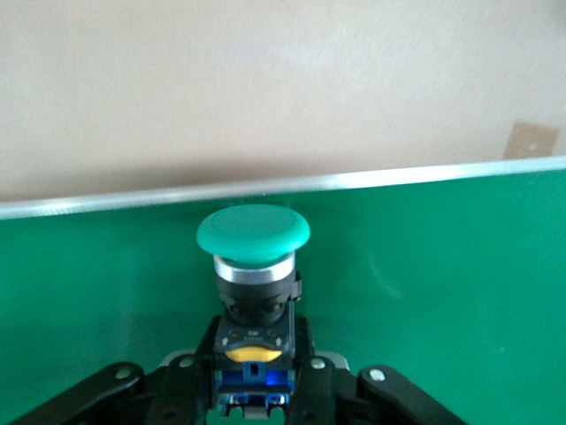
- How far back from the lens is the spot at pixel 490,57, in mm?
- about 193 millimetres
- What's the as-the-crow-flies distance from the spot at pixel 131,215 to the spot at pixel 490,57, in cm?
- about 20.8 centimetres
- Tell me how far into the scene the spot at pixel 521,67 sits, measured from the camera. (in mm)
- about 195 millimetres
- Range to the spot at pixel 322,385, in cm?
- about 10.4 centimetres
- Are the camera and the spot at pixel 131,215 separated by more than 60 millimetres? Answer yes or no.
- yes
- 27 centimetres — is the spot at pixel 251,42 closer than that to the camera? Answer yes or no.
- yes
